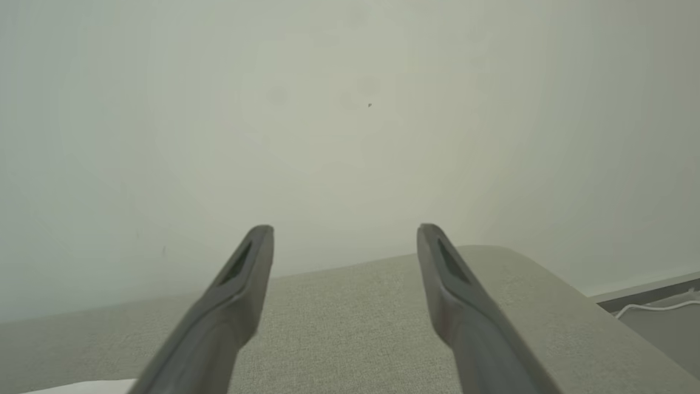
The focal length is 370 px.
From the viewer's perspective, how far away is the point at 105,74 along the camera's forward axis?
1.701 ft

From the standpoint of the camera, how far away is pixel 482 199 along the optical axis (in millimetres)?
684

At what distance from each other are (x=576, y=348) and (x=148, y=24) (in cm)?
64.6

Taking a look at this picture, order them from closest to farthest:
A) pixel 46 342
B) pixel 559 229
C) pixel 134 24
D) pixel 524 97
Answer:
pixel 46 342 < pixel 134 24 < pixel 524 97 < pixel 559 229

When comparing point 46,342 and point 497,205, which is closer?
point 46,342

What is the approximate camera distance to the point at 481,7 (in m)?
0.58

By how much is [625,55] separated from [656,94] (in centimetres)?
11.5

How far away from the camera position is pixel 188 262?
61.9 cm

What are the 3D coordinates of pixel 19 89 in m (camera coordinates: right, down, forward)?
(-0.466, -0.152, 0.504)

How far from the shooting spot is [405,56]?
58.4 centimetres

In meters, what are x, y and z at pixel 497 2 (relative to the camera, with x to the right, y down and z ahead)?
(0.240, -0.317, 0.583)

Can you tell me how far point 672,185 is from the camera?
2.493ft

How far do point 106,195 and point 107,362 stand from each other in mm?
314

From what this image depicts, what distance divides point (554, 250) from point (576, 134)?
24.3 centimetres

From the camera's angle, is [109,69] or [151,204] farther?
[151,204]

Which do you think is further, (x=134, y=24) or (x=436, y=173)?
(x=436, y=173)

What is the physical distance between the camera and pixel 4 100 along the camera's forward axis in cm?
50.5

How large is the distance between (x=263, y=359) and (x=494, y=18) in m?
0.60

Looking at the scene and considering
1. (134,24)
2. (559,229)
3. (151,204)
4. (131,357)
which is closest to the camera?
(131,357)

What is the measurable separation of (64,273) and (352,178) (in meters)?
0.49

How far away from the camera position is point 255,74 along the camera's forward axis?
1.816ft

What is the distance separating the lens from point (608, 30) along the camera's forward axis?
630 mm

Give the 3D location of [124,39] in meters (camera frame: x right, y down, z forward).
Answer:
(-0.318, -0.222, 0.510)
